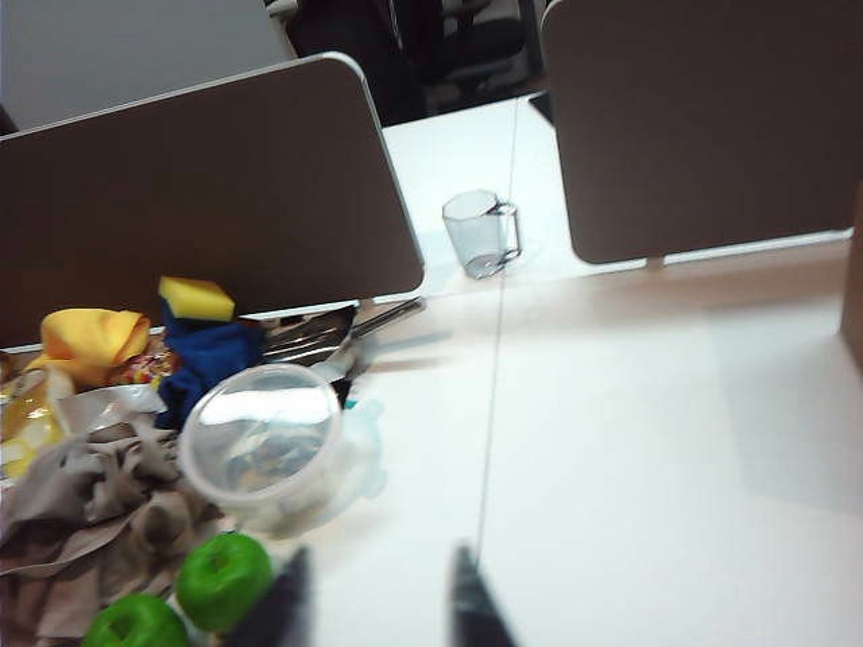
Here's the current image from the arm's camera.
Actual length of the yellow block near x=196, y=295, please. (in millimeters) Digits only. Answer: 94
